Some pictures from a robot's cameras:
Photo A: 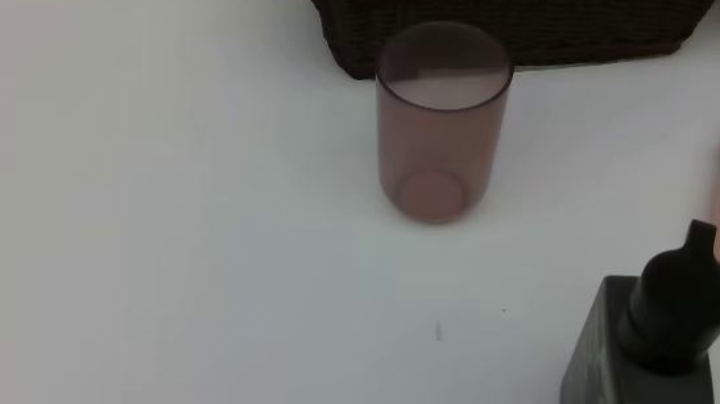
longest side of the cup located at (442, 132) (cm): 10.6
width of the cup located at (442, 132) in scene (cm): 6.1
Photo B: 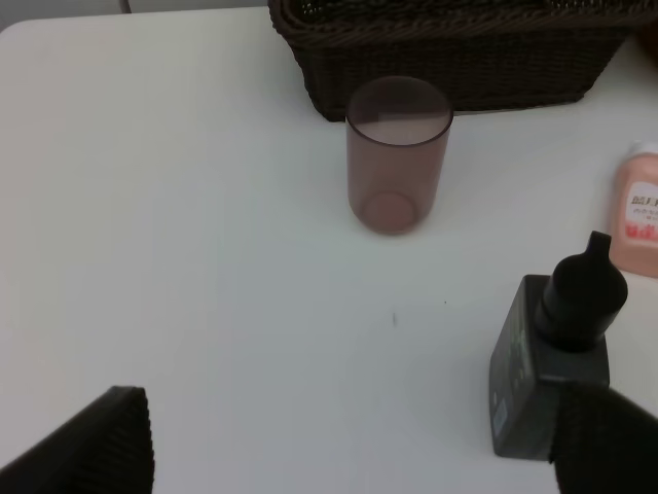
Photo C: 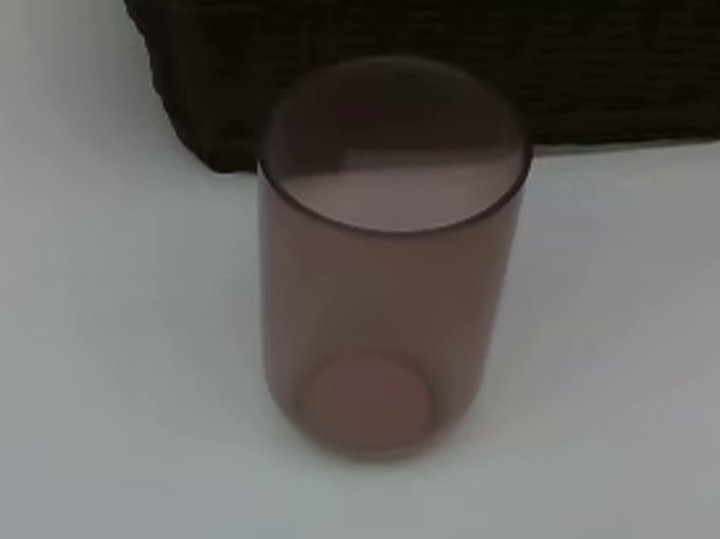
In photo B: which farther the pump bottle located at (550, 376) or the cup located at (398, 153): cup
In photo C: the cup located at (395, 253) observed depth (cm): 36.8
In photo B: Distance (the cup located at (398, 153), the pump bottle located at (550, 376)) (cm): 16.1
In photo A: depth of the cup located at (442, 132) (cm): 37.5
